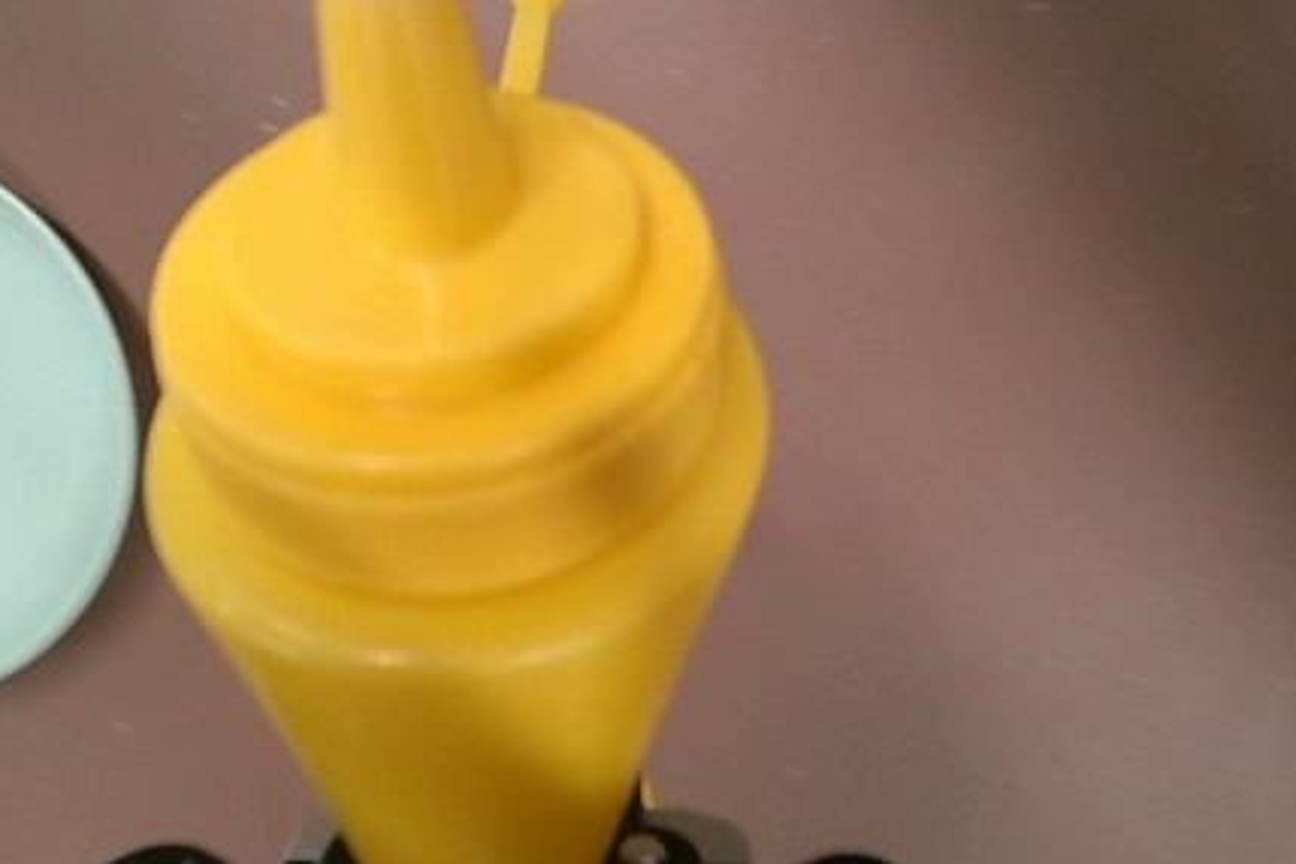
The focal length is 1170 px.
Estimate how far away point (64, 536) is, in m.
0.416
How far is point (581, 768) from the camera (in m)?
0.099
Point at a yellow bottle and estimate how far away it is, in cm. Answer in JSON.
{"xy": [454, 521], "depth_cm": 8.2}
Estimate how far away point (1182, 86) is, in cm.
38.6
